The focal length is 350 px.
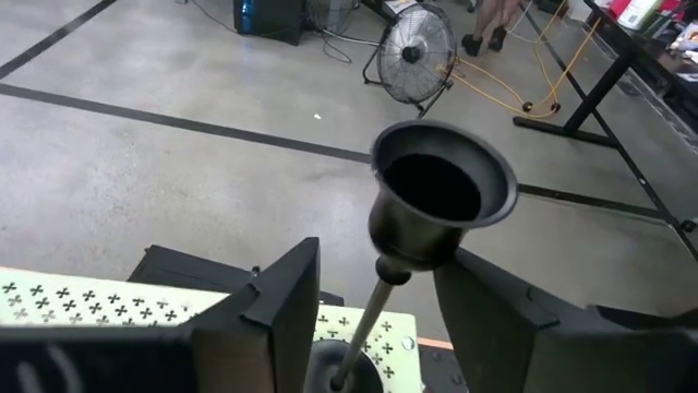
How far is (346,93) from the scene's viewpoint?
2.240 metres

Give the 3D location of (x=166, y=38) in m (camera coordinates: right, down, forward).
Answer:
(-1.165, -0.999, 2.272)

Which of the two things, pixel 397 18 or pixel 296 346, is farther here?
pixel 397 18

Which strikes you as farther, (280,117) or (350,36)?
(350,36)

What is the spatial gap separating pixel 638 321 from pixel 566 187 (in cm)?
79.1

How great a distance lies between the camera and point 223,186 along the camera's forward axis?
1.571 m

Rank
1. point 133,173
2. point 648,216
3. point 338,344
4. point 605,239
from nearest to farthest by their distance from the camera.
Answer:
point 338,344
point 133,173
point 605,239
point 648,216

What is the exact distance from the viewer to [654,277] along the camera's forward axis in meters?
1.694

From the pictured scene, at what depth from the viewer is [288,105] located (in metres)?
2.052

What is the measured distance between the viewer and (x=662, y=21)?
1566mm

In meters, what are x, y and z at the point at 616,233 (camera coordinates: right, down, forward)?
(1.422, 0.207, 1.854)

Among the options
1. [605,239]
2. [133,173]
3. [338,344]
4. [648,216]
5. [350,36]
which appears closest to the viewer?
[338,344]

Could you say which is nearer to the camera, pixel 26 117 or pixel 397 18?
pixel 26 117

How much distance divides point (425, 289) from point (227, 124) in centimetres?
126.7

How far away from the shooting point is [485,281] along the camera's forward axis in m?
0.077

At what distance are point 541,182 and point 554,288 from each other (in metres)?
0.695

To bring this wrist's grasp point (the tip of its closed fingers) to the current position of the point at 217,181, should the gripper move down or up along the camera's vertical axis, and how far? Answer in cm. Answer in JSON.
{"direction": "up", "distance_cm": 7.2}

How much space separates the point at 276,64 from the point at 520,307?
2460 mm

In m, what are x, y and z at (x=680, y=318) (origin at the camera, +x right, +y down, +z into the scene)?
(1.414, 0.528, 1.498)

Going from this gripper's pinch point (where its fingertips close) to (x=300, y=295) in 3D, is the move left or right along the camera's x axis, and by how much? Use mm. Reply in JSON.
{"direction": "left", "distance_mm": 21}

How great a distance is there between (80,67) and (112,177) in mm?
898

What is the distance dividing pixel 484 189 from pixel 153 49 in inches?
100.99

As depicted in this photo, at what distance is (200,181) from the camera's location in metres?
1.560

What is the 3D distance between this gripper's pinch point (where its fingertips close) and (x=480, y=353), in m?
0.040

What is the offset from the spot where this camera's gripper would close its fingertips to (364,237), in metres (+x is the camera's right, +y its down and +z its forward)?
(0.066, 0.169, 1.426)

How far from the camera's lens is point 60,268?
120.0cm

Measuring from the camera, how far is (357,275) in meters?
1.407
